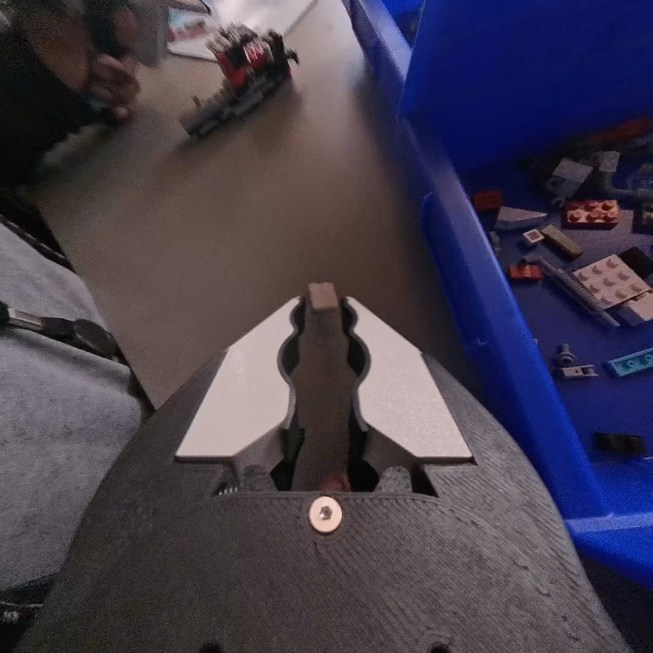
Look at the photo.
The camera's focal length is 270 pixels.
> From this vantage point, how far off is the spot at pixel (298, 110)?
0.257 metres
> I'd like to know the distance between the spot at pixel (246, 151) and the spot at pixel (302, 246).
0.127 metres
> Give me the range from the camera to the spot at pixel (40, 280).
0.177 metres
> Measured from the camera, is the spot at pixel (535, 384) farther than the spot at pixel (464, 480)? Answer yes or no.
yes
> Tell me the distance from the camera to the spot at pixel (302, 246).
0.201 metres
